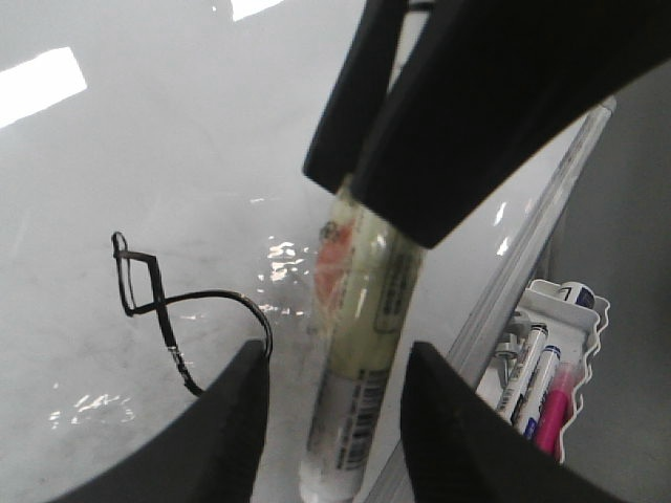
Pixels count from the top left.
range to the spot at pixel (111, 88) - 0.209 m
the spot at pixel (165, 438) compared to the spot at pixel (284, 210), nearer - The spot at pixel (165, 438)
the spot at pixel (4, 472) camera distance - 0.145 m
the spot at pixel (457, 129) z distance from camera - 0.091 m
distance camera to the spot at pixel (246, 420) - 0.089 m
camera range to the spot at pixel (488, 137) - 0.091 m
